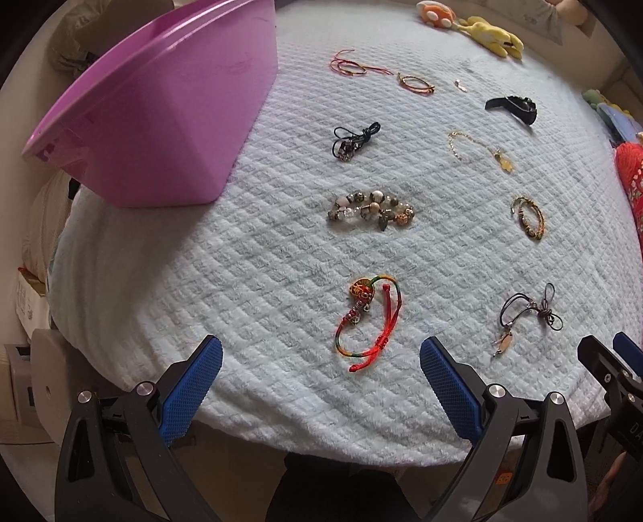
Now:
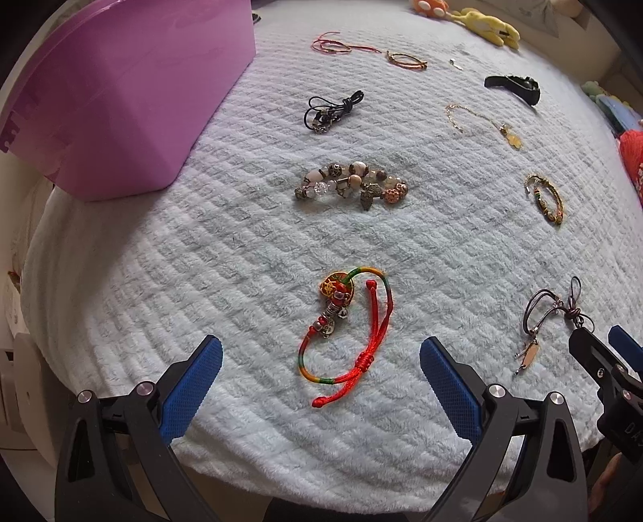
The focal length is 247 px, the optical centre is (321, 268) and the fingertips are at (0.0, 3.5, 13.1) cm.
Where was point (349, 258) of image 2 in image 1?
[370, 267]
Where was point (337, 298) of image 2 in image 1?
[363, 297]
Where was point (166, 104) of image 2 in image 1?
[215, 131]
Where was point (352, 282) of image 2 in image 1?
[373, 286]
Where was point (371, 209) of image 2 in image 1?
[386, 230]
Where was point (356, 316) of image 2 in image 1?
[375, 310]
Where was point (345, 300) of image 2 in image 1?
[369, 298]
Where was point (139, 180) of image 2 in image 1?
[189, 196]
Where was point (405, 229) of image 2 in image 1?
[411, 246]
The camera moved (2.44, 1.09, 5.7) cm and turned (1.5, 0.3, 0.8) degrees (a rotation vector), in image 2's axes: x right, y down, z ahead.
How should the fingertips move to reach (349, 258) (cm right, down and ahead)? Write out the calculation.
In image 1: (370, 267)
Lens distortion: small
With the camera's turn undone = (370, 267) rotated by (-1.5, -0.3, -0.8) degrees = (369, 273)
Shift in x = 369 - 349 = 20 px
Pixels from centre = 369 - 321 = 48 px
Depth = (focal length · move right - pixels from centre · move ahead) / shift = (247 · 2.44 - 48 · 5.7) / 20 = (602.68 - 273.6) / 20 = 329.08 / 20 = 16.5 cm
Right of the camera = (x - centre x) · depth / focal length = (349 - 321) · 16.5 / 247 = 1.9 cm
Down from the camera = (y - centre y) · depth / focal length = (258 - 268) · 16.5 / 247 = -0.7 cm
From the fingertips = (right, down, depth) - fingertips = (1.9, -0.7, 16.5) - (0.0, 3.5, 13.1) = (1.9, -4.2, 3.4) cm
Between the fingers? no
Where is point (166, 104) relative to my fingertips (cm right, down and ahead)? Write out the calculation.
In image 1: (215, 131)
Lens distortion: too large to triangulate
Depth by eye ≈ 13.8 cm
Right of the camera ≈ -12.7 cm
Down from the camera ≈ -13.4 cm
From the fingertips = (right, down, depth) - fingertips = (-12.7, -13.4, 13.8) - (0.0, 3.5, 13.1) = (-12.7, -16.9, 0.7) cm
Between the fingers? no
